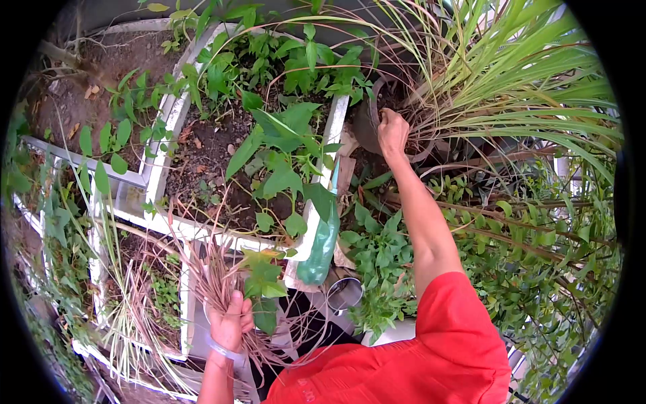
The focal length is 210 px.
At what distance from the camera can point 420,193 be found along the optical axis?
12.96 inches

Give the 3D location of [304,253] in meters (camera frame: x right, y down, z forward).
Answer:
(-0.027, 0.137, 0.490)

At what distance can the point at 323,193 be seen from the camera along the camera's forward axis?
31.6 centimetres

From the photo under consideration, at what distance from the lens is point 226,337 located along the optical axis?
21.0 centimetres

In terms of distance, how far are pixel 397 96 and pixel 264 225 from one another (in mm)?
534

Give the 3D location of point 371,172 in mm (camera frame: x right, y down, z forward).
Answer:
(217, -97, 778)

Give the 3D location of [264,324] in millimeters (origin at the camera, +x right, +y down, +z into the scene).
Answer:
(-89, 221, 304)

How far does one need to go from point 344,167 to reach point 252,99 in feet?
1.169

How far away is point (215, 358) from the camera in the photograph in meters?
0.199

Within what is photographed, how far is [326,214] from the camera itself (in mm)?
334

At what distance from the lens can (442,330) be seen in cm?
16.5

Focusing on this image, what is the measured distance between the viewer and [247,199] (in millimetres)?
511

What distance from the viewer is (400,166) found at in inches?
14.34

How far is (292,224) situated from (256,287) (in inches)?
5.54

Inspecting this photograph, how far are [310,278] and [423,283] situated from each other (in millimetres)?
396

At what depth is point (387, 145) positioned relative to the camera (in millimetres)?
386
